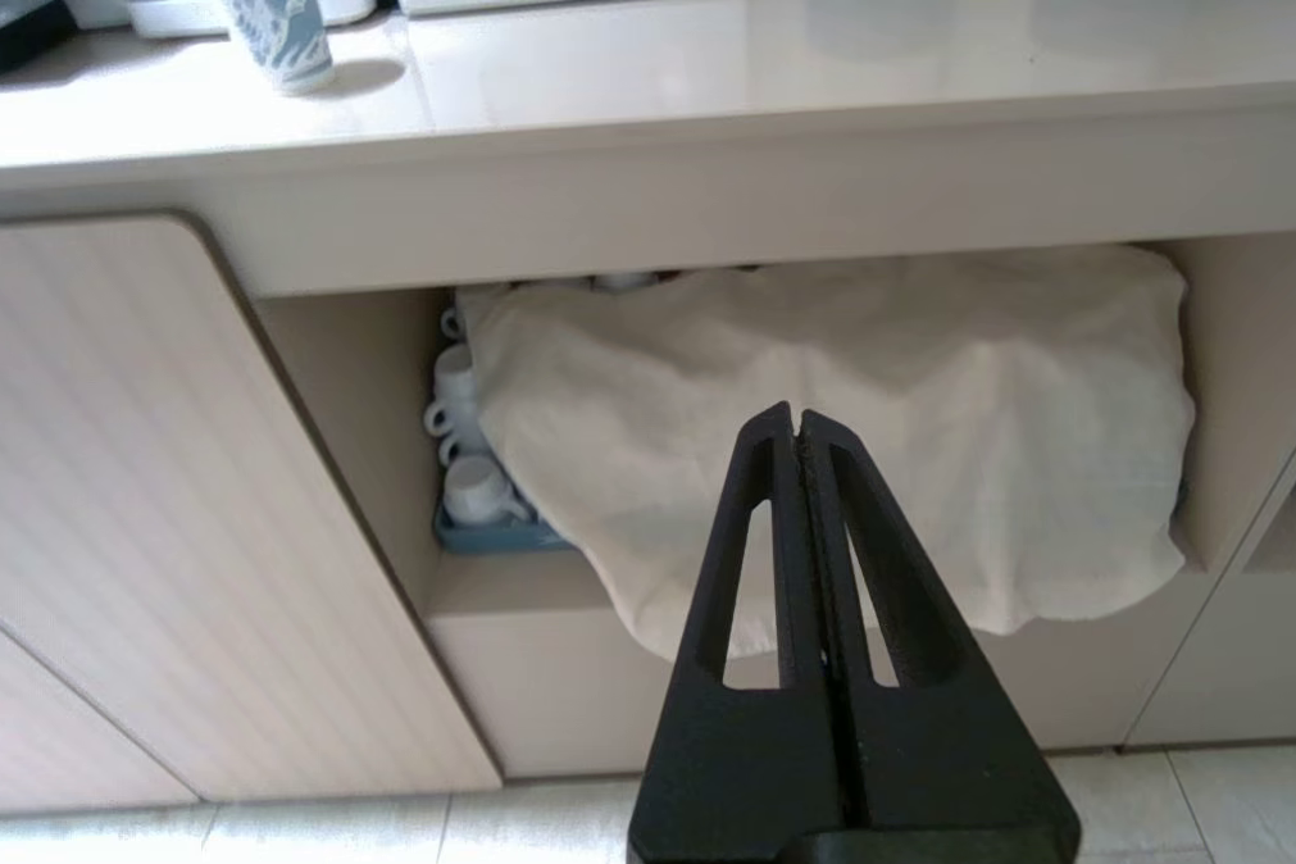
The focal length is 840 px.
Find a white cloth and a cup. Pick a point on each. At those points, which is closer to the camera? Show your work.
White cloth: at (994, 360), depth ≈ 77.0 cm
Cup: at (481, 498), depth ≈ 87.2 cm
Depths: 77.0 < 87.2
Answer: white cloth
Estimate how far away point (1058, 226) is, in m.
0.55
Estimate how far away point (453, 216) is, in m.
0.54
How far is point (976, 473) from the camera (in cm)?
80.2
